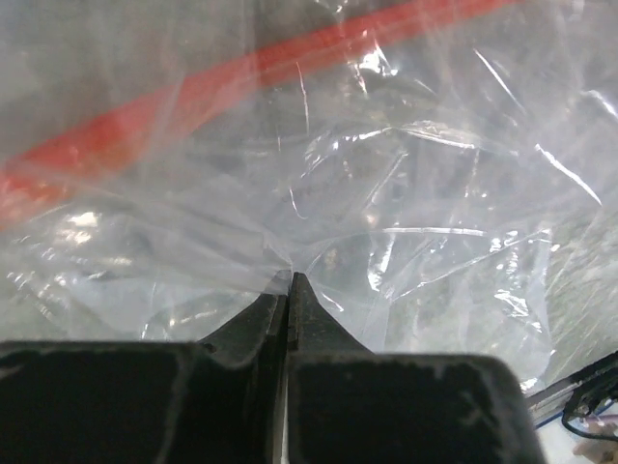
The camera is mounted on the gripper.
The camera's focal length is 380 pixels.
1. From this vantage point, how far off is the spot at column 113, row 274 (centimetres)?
14.5 cm
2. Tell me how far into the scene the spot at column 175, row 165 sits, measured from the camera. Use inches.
5.3 in
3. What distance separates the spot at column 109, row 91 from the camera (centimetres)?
11.4 cm
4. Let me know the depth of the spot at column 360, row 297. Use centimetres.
20.1 cm
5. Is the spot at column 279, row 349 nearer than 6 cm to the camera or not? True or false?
false
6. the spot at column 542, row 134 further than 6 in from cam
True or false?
true
